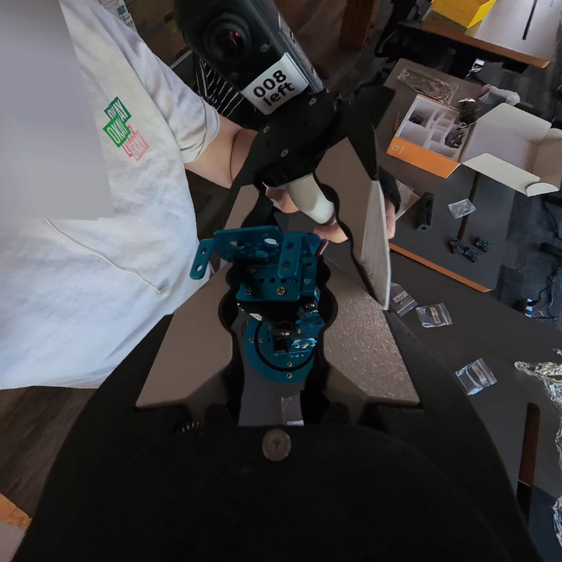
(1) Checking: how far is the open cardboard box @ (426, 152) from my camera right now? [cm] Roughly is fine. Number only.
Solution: 99
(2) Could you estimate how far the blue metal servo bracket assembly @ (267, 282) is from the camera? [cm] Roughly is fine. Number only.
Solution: 13
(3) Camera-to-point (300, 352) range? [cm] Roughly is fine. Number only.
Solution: 17
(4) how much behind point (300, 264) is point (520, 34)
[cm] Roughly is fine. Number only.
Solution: 129
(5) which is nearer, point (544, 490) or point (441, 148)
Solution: point (544, 490)
